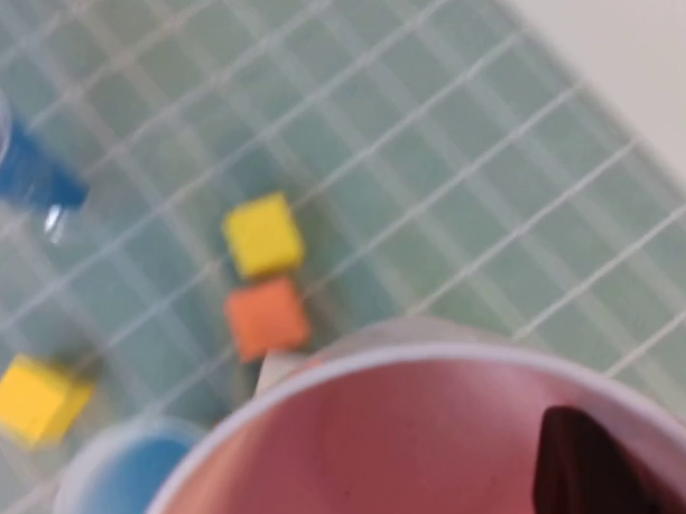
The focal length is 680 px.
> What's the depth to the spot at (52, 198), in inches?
It's roughly 15.4 in from the lens.
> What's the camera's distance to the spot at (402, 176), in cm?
Close to 43.6 cm.
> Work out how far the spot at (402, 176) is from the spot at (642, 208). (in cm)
About 15.0 cm apart.
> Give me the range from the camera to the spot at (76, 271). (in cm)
Its depth is about 42.9 cm.
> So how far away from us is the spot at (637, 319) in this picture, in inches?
The spot at (637, 319) sits about 16.5 in away.
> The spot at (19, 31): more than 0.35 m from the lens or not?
Yep
